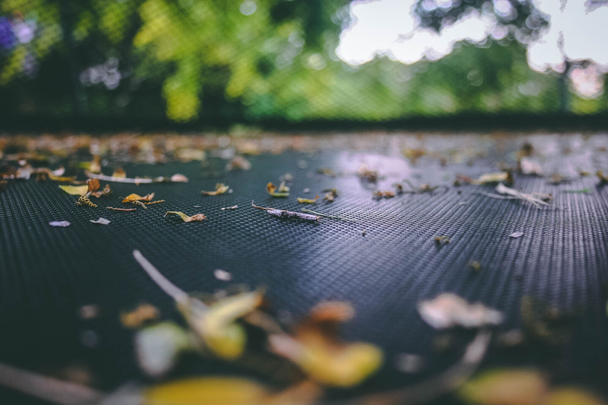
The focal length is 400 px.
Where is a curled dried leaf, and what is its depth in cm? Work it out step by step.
Position in the image: (186, 216)
Opposite edges: (165, 213), (206, 218)
Apparent span = √((206 − 165)² + (218 − 213)²) = 41 px
True span ≈ 2.2 cm
Distance = focal length × true span ÷ apparent span = 400 × 2.2 ÷ 41 = 21.5 cm
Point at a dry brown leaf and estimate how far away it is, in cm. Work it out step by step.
Position in the image: (328, 348)
Opposite edges: (271, 334), (376, 370)
Apparent span = √((376 − 271)² + (370 − 334)²) = 111 px
True span ≈ 2.9 cm
Distance = focal length × true span ÷ apparent span = 400 × 2.9 ÷ 111 = 10.5 cm
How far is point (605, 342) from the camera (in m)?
0.107
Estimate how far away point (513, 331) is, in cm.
11.3
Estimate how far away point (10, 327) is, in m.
0.112
